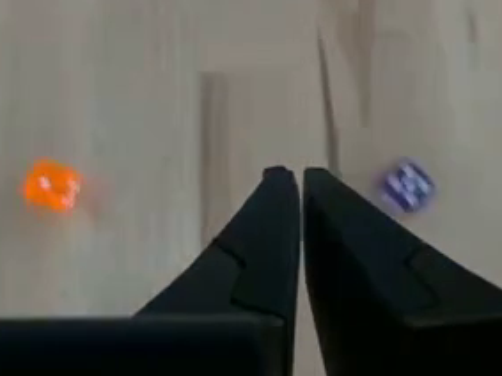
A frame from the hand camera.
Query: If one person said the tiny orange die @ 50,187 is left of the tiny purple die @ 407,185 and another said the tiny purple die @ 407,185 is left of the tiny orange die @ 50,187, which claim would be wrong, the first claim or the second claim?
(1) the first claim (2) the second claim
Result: 2
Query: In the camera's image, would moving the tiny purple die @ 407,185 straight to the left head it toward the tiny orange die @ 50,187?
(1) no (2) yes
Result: 2
